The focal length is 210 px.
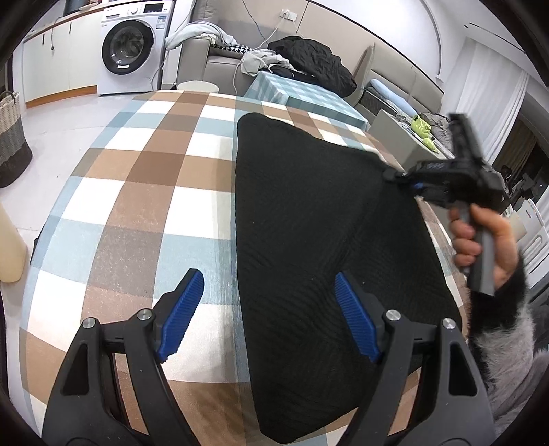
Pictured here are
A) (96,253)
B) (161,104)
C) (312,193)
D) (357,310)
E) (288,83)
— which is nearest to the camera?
(357,310)

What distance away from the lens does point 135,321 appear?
0.06 metres

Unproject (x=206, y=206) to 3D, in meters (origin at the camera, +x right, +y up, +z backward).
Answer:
(-0.072, 0.010, -0.240)

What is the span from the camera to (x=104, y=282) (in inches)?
5.57

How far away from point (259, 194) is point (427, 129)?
121.7 centimetres

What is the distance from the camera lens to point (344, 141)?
52.1cm

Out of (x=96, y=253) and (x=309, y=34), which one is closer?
(x=96, y=253)

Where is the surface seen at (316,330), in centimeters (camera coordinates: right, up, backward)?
(4.1, -10.1, -16.0)

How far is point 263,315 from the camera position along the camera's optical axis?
159 millimetres

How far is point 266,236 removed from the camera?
0.704 ft

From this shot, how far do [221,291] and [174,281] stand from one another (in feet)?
0.15

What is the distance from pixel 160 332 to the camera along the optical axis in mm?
62

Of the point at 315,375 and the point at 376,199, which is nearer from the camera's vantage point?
the point at 315,375

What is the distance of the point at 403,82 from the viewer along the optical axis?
7.830 ft

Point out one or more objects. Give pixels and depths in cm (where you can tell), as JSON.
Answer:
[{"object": "checked tablecloth", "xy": [144, 178], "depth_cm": 23.7}, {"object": "teal checked cloth", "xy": [302, 96], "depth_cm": 115.3}, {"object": "woven basket", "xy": [10, 137]}, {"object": "washing machine", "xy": [130, 51]}, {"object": "black knit garment", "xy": [308, 223], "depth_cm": 24.1}]

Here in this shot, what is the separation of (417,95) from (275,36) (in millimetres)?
2654

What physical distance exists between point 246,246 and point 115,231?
14.2 cm

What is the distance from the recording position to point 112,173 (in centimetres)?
22.4
